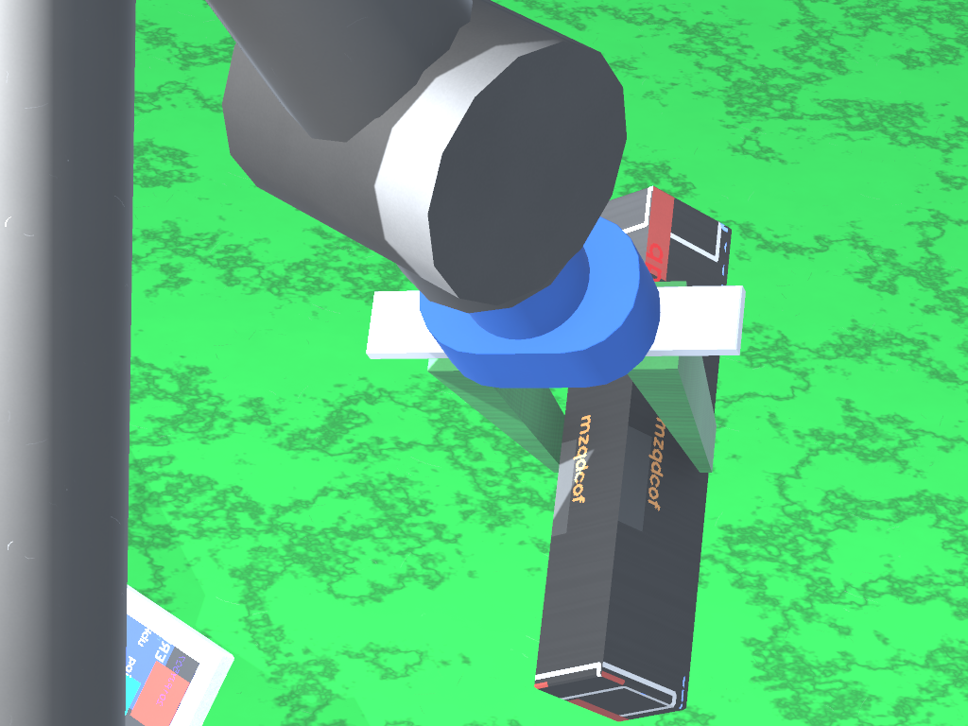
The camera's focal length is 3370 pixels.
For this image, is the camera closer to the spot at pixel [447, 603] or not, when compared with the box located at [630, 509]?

No

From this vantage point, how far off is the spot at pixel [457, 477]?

11 ft

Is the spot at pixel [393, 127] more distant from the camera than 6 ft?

No

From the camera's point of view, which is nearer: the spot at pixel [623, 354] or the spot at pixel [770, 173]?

The spot at pixel [623, 354]

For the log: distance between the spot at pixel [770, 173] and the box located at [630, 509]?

9 ft

